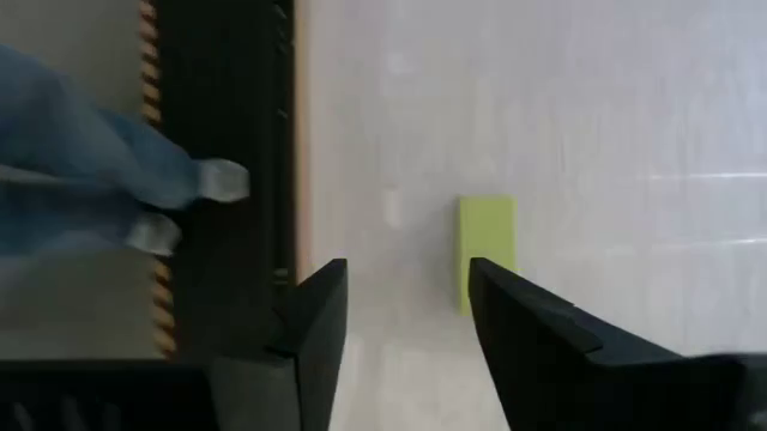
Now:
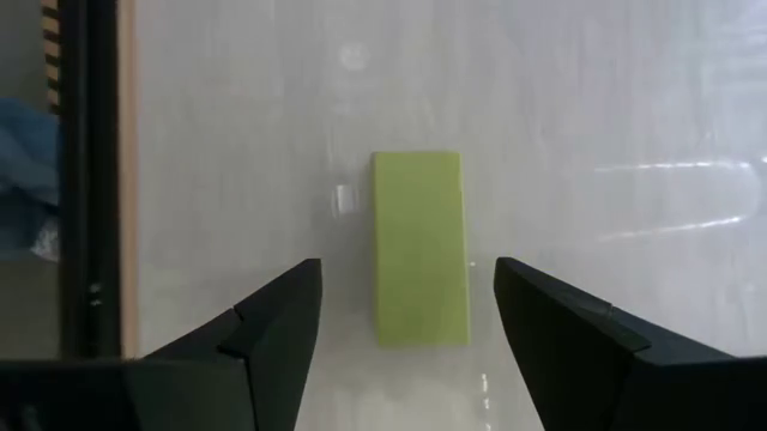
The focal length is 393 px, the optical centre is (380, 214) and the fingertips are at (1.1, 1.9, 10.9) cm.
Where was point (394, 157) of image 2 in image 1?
[472, 201]
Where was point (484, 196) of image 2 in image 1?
[529, 224]
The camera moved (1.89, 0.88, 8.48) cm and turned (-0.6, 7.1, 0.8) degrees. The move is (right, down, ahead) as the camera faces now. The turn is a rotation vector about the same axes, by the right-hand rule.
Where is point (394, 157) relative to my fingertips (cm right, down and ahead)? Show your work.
Match in image 1: (472, 201)
Lens distortion: small
Corrected for the turn = (472, 201) rotated by (0.6, -7.1, -0.8) degrees = (422, 196)
Parallax in y = 196 - 157 = 39 px
Pixels from centre = 196 - 214 = -18 px
Depth = (focal length × move down - pixels from centre × move ahead) / parallax = (393 × 0.88 - (-18) × 8.48) / 39 = (345.84 - (-152.64)) / 39 = 498.48 / 39 = 12.8 cm
Right of the camera = (x - centre x) × depth / focal length = (394 - 380) × 12.8 / 393 = 0.5 cm
Down from the camera = (y - centre y) × depth / focal length = (157 - 214) × 12.8 / 393 = -1.9 cm
From the fingertips = (right, down, depth) - fingertips = (0.5, -1.9, 12.8) - (1.1, 1.9, 10.9) = (-0.6, -3.8, 1.9) cm
Between the fingers? no
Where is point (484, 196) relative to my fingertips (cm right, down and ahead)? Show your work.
Match in image 1: (529, 224)
Lens distortion: small
Corrected for the turn = (529, 224) rotated by (0.6, -7.1, -0.8) degrees = (476, 218)
Parallax in y = 218 - 196 = 22 px
Pixels from centre = 218 - 214 = 4 px
Depth = (focal length × move down - pixels from centre × move ahead) / parallax = (393 × 0.88 - 4 × 8.48) / 22 = (345.84 - 33.92) / 22 = 311.92 / 22 = 14.2 cm
Right of the camera = (x - centre x) × depth / focal length = (484 - 380) × 14.2 / 393 = 3.8 cm
Down from the camera = (y - centre y) × depth / focal length = (196 - 214) × 14.2 / 393 = -0.7 cm
From the fingertips = (right, down, depth) - fingertips = (3.8, -0.7, 14.2) - (1.1, 1.9, 10.9) = (2.7, -2.6, 3.3) cm
Between the fingers? no
